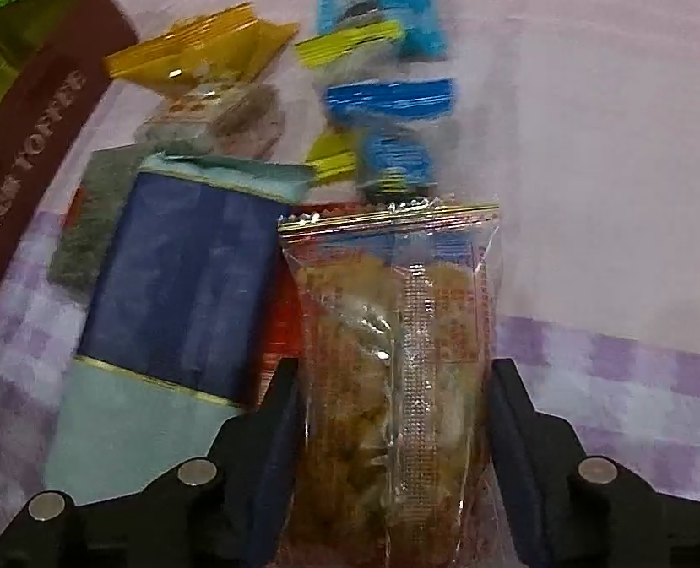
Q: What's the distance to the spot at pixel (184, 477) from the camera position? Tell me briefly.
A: The spot at pixel (184, 477) lies at roughly 3.1 in from the camera.
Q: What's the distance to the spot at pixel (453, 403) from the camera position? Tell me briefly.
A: The spot at pixel (453, 403) lies at roughly 4.2 in from the camera.
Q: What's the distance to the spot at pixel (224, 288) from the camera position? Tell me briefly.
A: The spot at pixel (224, 288) lies at roughly 5.5 in from the camera.
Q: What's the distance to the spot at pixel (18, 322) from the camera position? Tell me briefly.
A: The spot at pixel (18, 322) lies at roughly 7.9 in from the camera.
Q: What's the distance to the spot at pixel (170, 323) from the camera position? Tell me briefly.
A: The spot at pixel (170, 323) lies at roughly 5.4 in from the camera.
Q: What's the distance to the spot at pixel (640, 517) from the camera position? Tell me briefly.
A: The spot at pixel (640, 517) lies at roughly 2.5 in from the camera.
